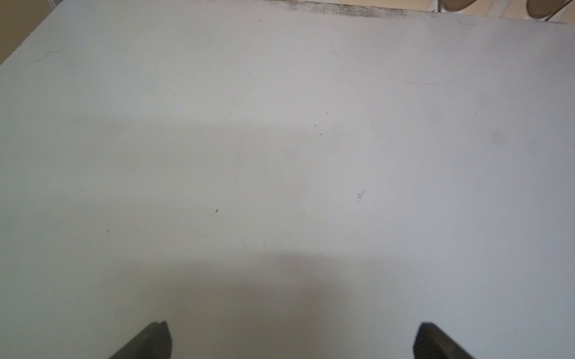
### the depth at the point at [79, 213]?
169 millimeters

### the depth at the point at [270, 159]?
198 millimeters

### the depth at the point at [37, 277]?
147 millimeters

